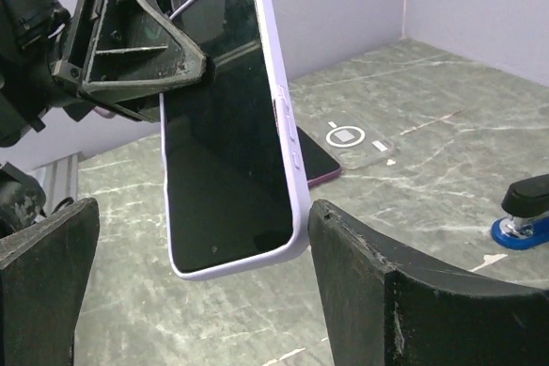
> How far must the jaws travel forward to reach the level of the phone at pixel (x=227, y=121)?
5.0 centimeters.
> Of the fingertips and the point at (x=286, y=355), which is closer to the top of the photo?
The fingertips.
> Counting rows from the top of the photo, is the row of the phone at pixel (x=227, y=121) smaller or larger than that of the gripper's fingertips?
Smaller.
